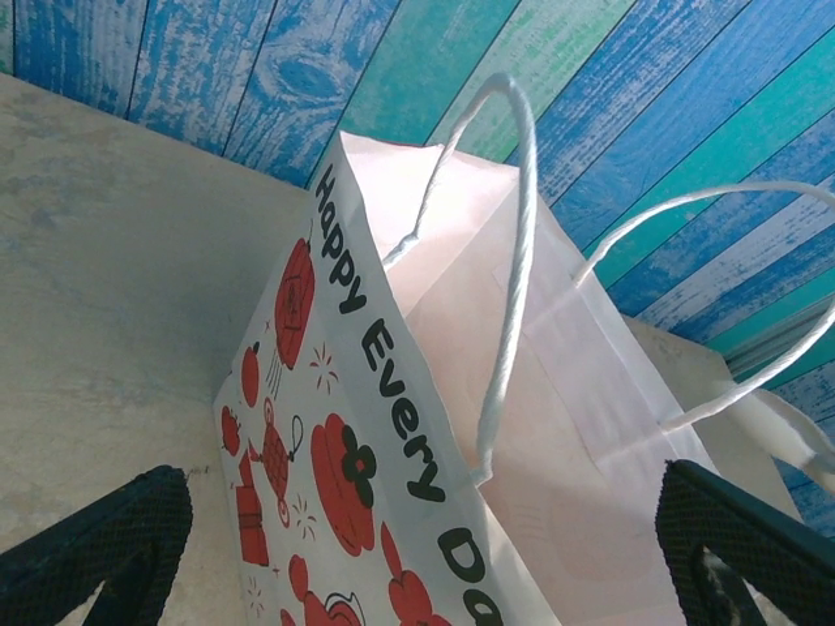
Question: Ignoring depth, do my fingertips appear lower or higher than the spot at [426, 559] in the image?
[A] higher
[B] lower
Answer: A

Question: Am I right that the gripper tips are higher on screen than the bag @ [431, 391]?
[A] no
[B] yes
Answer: A

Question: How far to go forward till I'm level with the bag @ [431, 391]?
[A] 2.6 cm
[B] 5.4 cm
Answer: B

